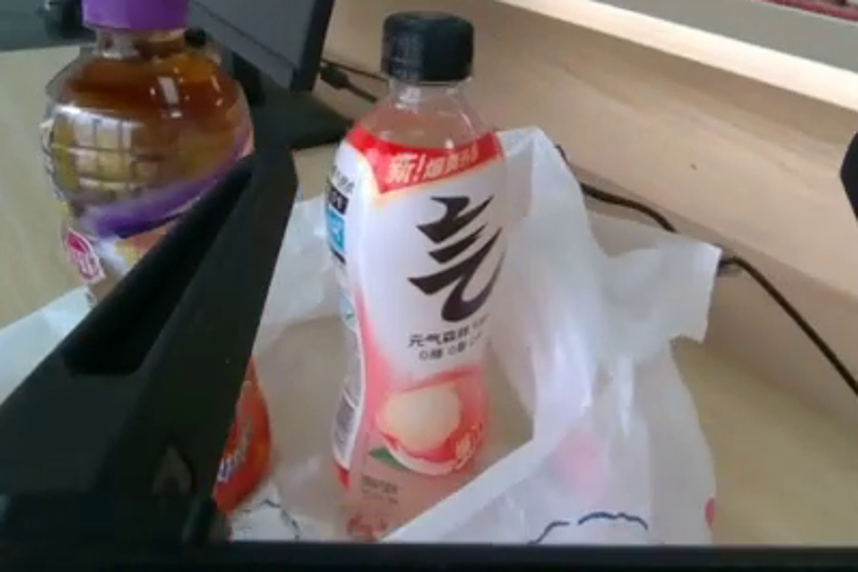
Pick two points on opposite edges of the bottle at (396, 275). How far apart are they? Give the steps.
Real span ~ 5.1 cm
Edges: (338, 275), (499, 275)
Apparent span = 499 - 338 = 161 px
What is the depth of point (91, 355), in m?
0.075
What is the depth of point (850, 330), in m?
0.430
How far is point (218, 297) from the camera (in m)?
0.087
